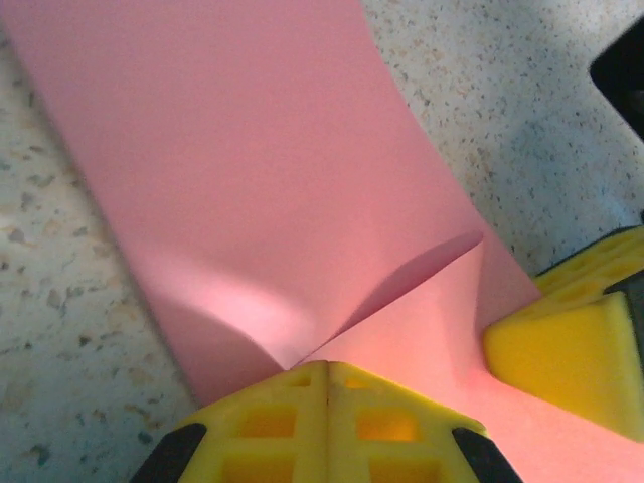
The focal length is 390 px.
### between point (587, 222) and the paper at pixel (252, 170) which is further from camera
Point (587, 222)

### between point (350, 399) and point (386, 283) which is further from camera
Point (386, 283)

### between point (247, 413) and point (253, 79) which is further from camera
Point (253, 79)

